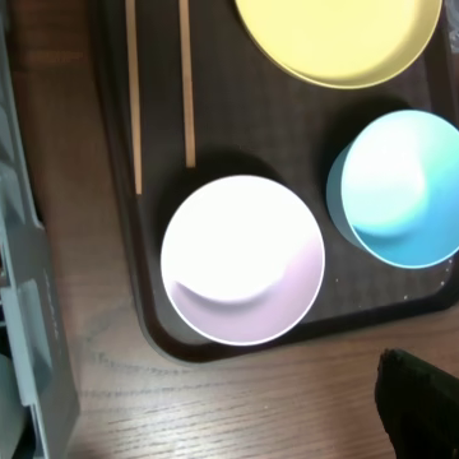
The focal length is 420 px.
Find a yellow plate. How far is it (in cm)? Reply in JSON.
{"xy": [343, 43], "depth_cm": 35.2}
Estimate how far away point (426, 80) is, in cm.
36.6
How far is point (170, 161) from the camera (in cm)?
33.4
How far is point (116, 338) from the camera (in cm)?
32.9
